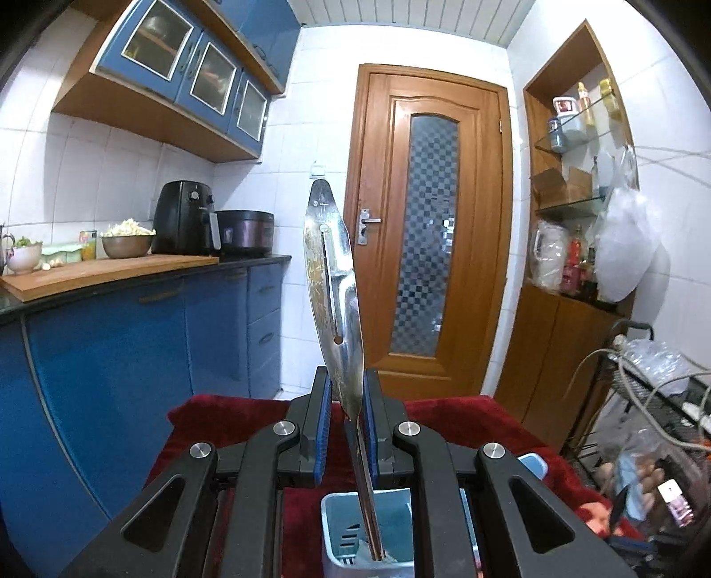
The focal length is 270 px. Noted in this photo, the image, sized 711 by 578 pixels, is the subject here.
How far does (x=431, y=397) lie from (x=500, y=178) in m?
1.24

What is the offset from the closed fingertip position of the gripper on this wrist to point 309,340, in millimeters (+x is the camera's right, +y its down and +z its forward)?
(-215, 162, 1343)

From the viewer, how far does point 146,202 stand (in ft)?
2.91

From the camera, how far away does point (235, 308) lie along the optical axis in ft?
3.10

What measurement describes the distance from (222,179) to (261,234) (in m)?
0.53

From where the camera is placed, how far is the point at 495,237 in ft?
4.03

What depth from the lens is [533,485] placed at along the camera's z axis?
0.05 metres

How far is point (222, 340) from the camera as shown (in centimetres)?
87.5

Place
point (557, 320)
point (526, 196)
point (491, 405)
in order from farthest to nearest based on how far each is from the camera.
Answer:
point (526, 196)
point (557, 320)
point (491, 405)

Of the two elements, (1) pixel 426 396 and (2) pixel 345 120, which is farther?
(1) pixel 426 396

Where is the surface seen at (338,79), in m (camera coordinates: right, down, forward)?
(-0.063, -1.256, 1.154)

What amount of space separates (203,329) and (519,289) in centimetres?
137.8

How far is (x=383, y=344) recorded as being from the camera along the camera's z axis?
142.2 cm

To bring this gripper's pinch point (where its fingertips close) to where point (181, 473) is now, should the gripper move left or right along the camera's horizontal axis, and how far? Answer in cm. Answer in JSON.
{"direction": "left", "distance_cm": 4.6}

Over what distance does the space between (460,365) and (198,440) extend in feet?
4.44

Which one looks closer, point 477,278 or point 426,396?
point 477,278

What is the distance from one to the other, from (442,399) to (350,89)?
60.11 inches

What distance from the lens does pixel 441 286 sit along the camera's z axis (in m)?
1.33

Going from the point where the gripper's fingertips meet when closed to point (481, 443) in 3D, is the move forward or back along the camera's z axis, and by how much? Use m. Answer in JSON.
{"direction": "forward", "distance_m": 0.218}

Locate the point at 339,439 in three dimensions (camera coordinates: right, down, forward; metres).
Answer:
(-0.014, 0.191, 0.356)

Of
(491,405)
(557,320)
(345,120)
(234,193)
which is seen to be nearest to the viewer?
(491,405)

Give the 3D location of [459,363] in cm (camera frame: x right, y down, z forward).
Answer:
(59.6, 32.1, 137.9)

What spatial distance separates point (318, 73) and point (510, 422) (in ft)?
5.82

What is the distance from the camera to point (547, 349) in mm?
847

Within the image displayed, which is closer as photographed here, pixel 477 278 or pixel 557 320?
pixel 557 320

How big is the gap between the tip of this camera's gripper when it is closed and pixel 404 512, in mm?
143

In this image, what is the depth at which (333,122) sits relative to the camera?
121.7cm
